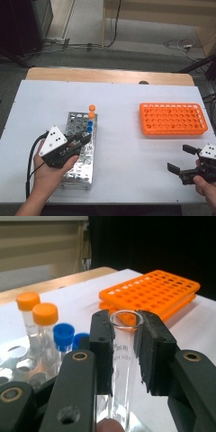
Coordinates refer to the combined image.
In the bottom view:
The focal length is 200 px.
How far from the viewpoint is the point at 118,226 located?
1392 mm

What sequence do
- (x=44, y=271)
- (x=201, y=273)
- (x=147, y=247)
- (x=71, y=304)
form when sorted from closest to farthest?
(x=71, y=304), (x=201, y=273), (x=147, y=247), (x=44, y=271)

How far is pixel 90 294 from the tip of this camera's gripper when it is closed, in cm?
38.1

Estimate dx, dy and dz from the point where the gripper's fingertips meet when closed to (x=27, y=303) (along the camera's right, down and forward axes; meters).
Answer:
(-0.079, -0.020, 0.060)

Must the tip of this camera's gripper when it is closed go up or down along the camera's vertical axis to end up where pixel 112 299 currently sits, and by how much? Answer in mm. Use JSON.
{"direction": "up", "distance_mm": 48}

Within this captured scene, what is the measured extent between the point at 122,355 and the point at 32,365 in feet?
0.382

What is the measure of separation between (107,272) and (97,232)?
2.866ft

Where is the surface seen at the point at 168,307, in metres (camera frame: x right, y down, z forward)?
(0.114, -0.031, 0.370)

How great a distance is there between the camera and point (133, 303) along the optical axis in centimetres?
35.9

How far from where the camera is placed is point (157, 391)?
8.7cm

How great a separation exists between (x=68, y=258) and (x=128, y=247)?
2.167ft

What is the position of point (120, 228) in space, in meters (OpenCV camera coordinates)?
(0.086, -0.687, 1.398)

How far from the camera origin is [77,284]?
0.527 meters

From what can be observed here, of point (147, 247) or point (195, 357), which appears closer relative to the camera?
point (195, 357)

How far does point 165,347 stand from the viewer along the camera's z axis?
80 millimetres

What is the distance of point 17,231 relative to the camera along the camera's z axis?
141.2 centimetres

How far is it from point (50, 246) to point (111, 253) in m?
0.548

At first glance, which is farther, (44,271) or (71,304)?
(44,271)

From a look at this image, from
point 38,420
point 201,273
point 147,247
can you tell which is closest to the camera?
point 38,420

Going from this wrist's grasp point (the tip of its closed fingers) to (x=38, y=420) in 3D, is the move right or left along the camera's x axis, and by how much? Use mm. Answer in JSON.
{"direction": "left", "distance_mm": 29}

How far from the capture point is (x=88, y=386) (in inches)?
2.35

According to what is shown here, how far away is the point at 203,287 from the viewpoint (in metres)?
1.086

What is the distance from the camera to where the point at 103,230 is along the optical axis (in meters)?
1.409

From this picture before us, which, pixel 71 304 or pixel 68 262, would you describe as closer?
pixel 71 304

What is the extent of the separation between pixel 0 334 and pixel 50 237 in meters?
1.499

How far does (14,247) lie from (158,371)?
1662 mm

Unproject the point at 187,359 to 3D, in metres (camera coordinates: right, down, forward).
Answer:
(0.029, 0.013, 0.072)
